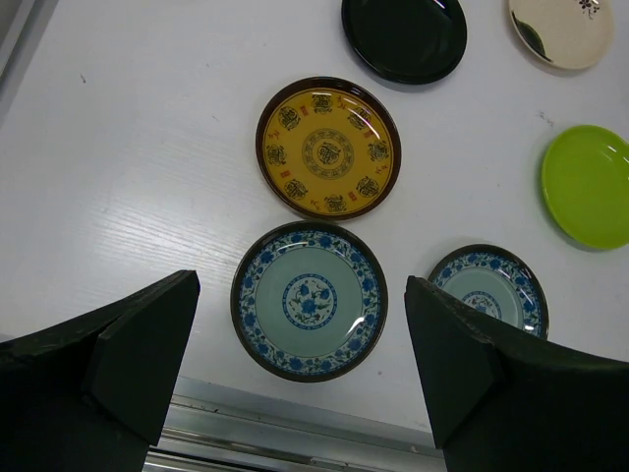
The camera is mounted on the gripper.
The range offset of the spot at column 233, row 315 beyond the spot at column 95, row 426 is 0.261m.
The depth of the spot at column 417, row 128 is 0.428m.
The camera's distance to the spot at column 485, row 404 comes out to 0.080m.
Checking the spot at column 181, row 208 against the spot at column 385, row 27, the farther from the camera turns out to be the spot at column 385, row 27.
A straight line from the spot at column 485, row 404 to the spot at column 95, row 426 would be 0.083m long.
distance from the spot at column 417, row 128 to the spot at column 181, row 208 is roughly 0.266m
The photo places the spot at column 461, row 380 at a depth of 0.092m.
